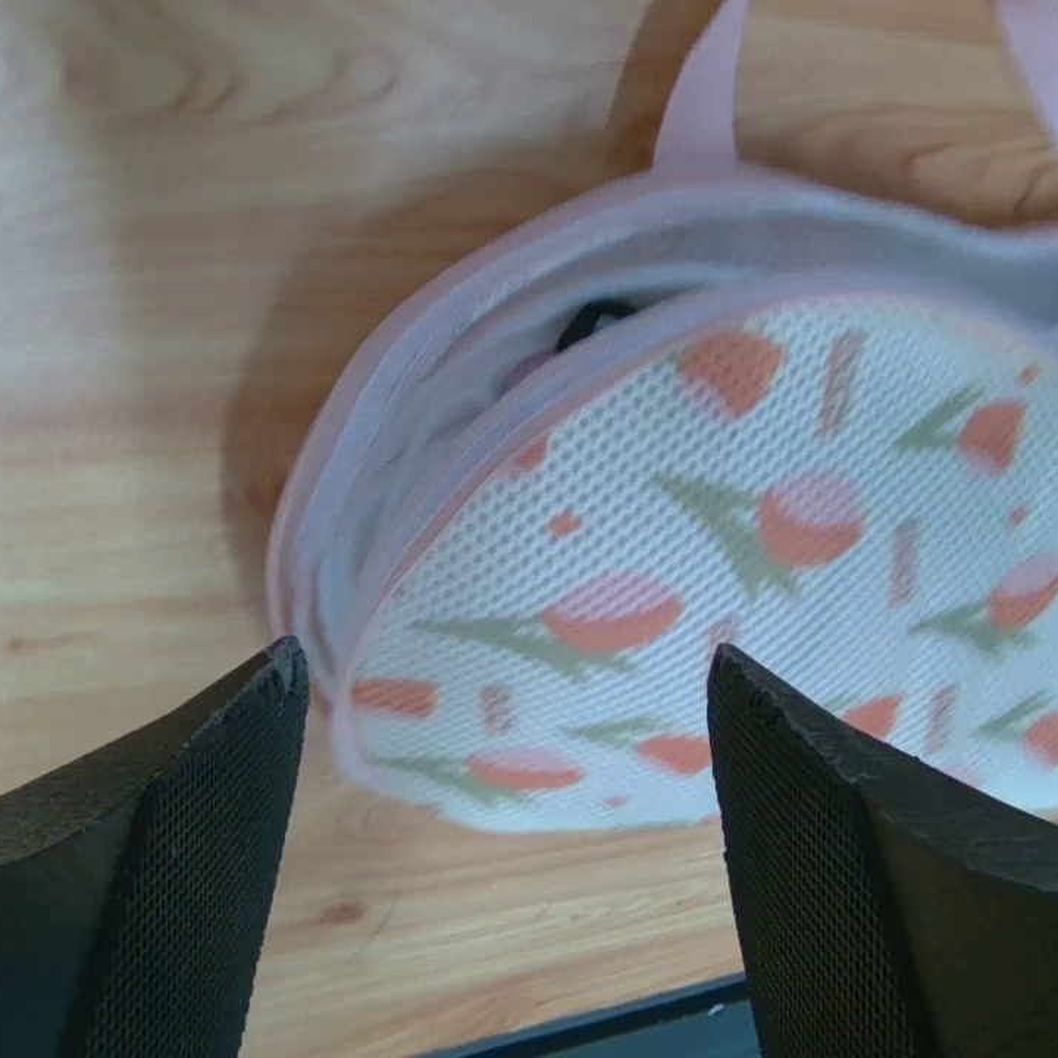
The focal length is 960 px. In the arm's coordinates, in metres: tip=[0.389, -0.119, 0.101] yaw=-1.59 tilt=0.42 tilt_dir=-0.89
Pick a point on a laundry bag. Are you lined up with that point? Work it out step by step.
Laundry bag: at (807, 423)
Spot straight below the gripper: (436, 521)
Offset right in the image: about 0.079 m
Offset up in the image: about 0.010 m
Image right, in the arm's axes = (cos(yaw), sin(yaw)) = (cos(-1.59), sin(-1.59)) = (-0.019, -1.000)
Image up, in the arm's axes = (-sin(yaw), cos(yaw)) = (1.000, -0.019)
Move = offset right * image right + offset up * image up = 0.079 * (-0.019, -1.000) + 0.010 * (1.000, -0.019) = (0.008, -0.079) m
Target = tip + move = (0.389, -0.119) + (0.008, -0.079) = (0.397, -0.198) m
Length of the move = sqrt(0.008^2 + (-0.079)^2) = 0.079 m
Lined up (within 0.02 m)? 0.079 >= 0.02, so no
